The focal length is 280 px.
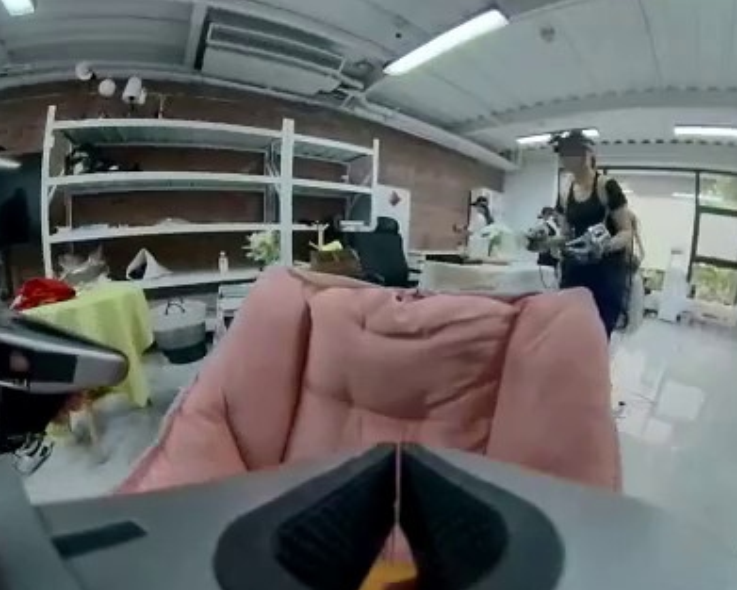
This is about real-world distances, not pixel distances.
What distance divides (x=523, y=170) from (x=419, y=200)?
2028 mm

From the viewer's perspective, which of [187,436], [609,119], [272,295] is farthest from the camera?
[609,119]

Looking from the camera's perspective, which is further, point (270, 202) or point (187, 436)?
point (270, 202)

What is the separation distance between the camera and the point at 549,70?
213.1 cm

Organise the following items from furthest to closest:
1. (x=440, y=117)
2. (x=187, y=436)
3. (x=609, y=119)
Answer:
(x=440, y=117) → (x=609, y=119) → (x=187, y=436)

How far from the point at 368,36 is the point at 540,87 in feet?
6.613

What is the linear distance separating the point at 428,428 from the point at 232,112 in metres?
3.230

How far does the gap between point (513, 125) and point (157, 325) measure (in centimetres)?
451.7

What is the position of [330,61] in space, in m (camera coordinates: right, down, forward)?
(-0.401, -2.173, 2.236)

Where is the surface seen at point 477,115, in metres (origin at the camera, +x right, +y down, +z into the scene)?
(1.530, -2.622, 3.545)

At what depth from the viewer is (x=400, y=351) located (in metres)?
0.449

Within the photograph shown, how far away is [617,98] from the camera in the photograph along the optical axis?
210.7 centimetres

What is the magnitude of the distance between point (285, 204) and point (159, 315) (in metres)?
1.342

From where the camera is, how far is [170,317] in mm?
1838

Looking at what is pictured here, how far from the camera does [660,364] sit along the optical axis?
1833 millimetres

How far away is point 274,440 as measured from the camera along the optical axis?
46.2 cm

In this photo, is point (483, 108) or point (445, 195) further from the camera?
point (445, 195)

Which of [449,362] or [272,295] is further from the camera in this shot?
[272,295]

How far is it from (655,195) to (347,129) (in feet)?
15.218

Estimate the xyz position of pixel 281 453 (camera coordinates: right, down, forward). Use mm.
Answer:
(-161, 283, 469)

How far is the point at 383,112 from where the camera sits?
9.816 feet

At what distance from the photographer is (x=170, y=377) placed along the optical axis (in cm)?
177.4

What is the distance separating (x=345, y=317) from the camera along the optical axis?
1.655 feet
